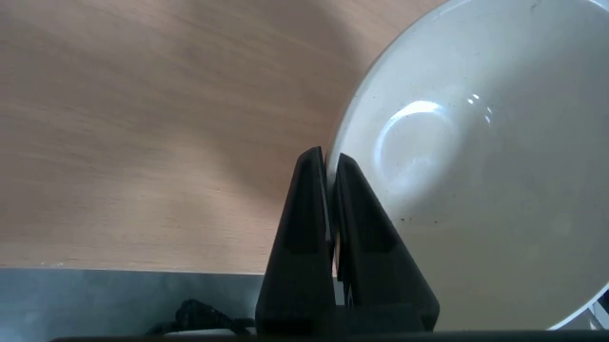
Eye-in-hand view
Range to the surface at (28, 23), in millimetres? 120
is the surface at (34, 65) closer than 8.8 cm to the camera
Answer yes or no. no
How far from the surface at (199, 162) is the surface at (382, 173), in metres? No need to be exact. 0.09
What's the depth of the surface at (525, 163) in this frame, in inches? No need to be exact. 7
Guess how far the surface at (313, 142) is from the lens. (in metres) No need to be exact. 0.19
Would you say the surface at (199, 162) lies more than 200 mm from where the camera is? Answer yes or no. no
